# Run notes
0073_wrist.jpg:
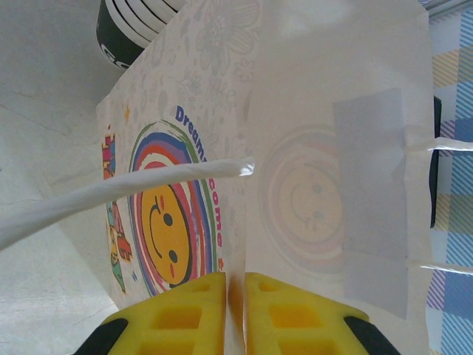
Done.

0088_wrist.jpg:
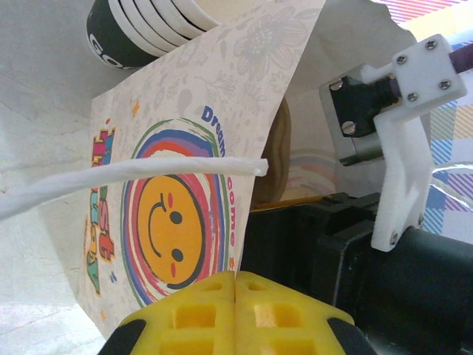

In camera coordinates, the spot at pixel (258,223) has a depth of 12.6 centimetres.
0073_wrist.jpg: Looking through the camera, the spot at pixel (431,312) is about 65.4 centimetres away.
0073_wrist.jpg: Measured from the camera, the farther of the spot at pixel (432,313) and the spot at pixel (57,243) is the spot at pixel (432,313).
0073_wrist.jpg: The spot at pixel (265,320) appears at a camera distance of 6.3 centimetres.
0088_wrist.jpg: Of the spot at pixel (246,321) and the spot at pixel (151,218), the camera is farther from the spot at pixel (151,218).
